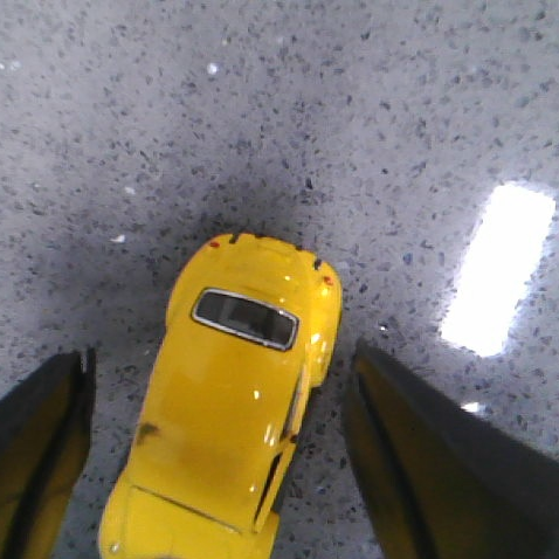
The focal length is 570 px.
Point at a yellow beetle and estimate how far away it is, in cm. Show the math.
Pixel: (253, 312)
Edge pixels: (149, 387), (297, 433)
Size in pixels = √((297 − 149)² + (433 − 387)²) = 155 px
Real size ≈ 3.8 cm
Distance = focal length × real size / size in pixels = 570 × 3.8 / 155 = 14.0 cm
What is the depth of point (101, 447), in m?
0.18
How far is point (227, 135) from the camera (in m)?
0.18
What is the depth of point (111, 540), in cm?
15.1
